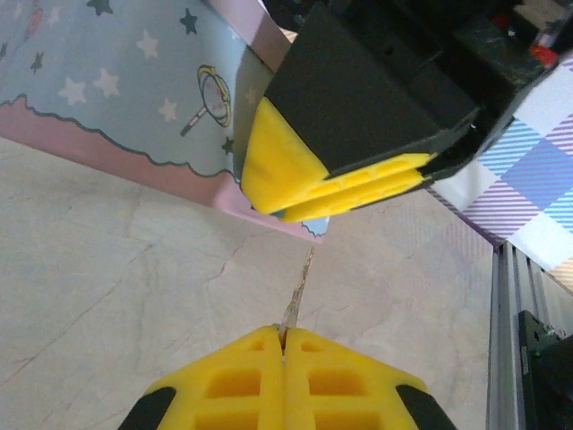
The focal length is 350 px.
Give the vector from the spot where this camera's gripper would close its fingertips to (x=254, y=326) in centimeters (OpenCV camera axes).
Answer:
(-1.9, 4.1, 14.9)

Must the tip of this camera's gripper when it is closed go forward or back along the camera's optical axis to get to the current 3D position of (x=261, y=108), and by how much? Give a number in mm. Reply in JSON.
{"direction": "forward", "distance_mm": 21}

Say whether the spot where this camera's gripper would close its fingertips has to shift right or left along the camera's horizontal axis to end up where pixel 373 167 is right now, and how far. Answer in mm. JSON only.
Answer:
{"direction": "right", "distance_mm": 27}

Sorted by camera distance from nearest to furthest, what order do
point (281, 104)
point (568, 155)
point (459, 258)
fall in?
point (281, 104) → point (459, 258) → point (568, 155)

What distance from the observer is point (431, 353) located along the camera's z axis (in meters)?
0.31

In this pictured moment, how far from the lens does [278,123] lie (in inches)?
4.34

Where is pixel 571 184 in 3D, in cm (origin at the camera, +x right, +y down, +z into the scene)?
(47.0, -5.1, 56.3)

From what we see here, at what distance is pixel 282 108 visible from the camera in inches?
4.33

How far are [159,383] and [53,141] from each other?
6.6 centimetres

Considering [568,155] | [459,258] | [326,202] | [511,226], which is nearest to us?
[326,202]

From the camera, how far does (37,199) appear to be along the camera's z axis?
0.23 metres

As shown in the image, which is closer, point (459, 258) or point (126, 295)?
point (126, 295)

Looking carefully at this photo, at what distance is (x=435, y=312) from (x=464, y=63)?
0.33 meters

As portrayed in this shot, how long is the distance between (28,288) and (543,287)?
0.67 metres

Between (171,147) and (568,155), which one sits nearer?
(171,147)

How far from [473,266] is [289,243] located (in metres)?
0.31

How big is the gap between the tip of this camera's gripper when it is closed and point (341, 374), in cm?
2.5

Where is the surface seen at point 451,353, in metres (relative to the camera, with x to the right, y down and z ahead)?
(0.160, 0.129, 0.328)

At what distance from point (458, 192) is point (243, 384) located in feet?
2.21

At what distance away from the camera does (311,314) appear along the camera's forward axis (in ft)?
0.90

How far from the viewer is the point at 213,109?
0.12 metres

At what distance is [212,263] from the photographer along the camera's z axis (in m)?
0.26

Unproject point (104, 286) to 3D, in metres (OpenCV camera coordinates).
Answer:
(-0.106, 0.042, 0.209)

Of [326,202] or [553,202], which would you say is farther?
[553,202]

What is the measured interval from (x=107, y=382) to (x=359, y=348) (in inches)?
7.10

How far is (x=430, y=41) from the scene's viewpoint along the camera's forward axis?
3.81 inches

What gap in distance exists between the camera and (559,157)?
0.56 metres
